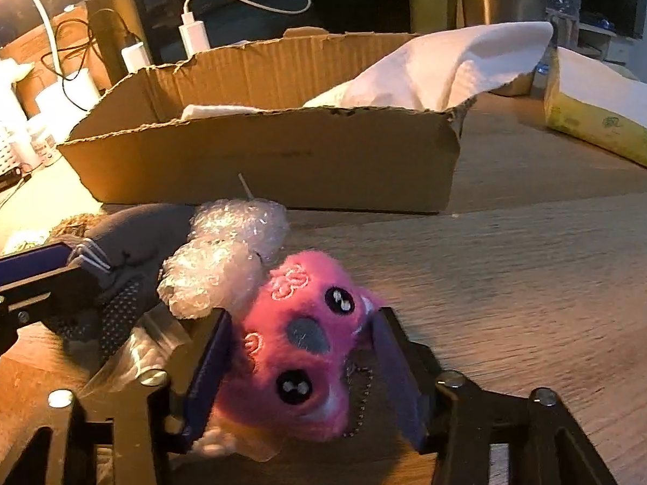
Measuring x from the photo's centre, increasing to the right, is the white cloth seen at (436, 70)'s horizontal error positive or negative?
positive
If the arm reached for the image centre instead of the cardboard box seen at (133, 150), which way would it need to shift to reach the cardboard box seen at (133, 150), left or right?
left
